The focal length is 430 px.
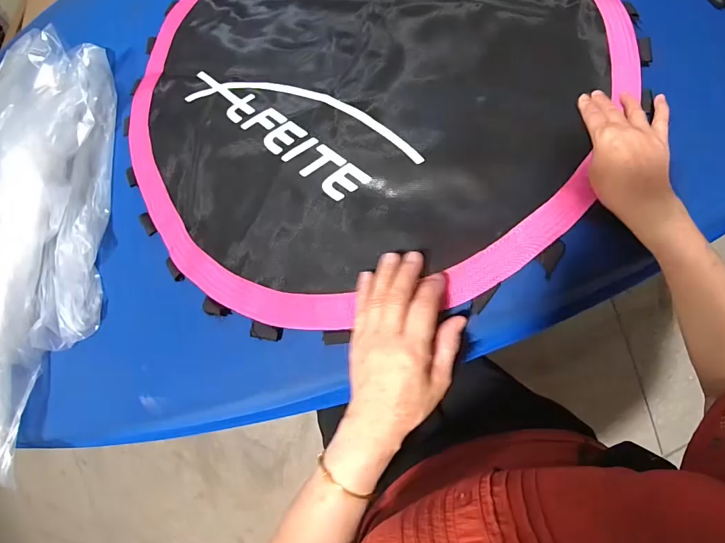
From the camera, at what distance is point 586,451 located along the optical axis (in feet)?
1.265

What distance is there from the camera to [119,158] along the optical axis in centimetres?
55.7

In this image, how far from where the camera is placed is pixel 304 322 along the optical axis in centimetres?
45.5

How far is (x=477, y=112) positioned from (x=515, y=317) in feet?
0.771

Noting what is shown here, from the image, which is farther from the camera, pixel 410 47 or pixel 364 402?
pixel 410 47

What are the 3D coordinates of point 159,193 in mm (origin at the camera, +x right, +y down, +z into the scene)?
(-276, -90, 520)

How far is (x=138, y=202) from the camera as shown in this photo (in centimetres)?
53.0

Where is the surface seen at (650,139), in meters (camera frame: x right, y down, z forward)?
(0.279, -0.128, 0.336)

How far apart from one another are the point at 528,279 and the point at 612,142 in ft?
0.537

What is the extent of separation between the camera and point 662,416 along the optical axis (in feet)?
3.179

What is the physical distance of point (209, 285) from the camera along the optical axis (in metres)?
0.475

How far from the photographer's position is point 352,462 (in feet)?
1.218

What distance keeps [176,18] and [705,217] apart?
2.771ft

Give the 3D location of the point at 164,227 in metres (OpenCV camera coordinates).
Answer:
(-0.259, -0.046, 0.509)

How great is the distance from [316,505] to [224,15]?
2.201ft

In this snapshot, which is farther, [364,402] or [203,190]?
[203,190]

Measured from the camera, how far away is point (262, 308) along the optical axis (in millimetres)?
455

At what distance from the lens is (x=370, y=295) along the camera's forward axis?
40.0 cm

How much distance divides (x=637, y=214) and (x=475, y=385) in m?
0.315

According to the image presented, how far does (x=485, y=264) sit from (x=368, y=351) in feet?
0.481
